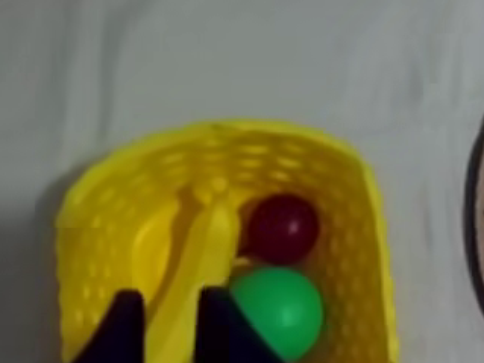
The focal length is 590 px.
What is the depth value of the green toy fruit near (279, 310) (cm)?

34.1 centimeters.

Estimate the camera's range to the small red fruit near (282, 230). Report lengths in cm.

37.6 centimeters.

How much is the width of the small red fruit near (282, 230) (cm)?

4.9 centimeters.

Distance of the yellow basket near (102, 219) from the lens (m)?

0.367 meters.

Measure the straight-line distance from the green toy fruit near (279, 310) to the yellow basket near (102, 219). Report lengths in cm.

12.4 centimeters.

